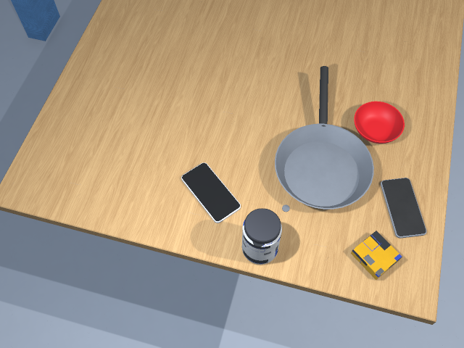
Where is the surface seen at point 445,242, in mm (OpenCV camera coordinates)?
(898, 288, 2258)

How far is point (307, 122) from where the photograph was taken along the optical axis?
1.416 metres

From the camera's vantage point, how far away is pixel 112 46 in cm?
154.8

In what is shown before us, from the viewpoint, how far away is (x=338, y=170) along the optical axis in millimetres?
1342

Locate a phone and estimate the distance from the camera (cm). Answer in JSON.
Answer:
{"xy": [211, 192], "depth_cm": 130.7}

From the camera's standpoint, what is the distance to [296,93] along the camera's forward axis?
146.3 centimetres

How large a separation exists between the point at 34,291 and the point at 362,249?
4.836 feet

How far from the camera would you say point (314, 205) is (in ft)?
4.198

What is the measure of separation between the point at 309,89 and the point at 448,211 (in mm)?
1190

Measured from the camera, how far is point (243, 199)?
1308 millimetres

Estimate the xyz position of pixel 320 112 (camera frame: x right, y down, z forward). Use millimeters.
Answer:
(227, -157, 1374)

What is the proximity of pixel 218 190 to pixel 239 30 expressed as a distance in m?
0.537

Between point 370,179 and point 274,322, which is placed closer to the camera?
point 370,179

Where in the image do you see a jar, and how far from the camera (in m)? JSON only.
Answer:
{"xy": [261, 235], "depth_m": 1.115}

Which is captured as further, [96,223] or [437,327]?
[437,327]

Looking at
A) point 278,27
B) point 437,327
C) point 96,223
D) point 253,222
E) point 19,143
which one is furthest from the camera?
point 19,143

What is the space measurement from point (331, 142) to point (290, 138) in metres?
0.114

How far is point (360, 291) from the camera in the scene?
47.02 inches

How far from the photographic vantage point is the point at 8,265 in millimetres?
2214
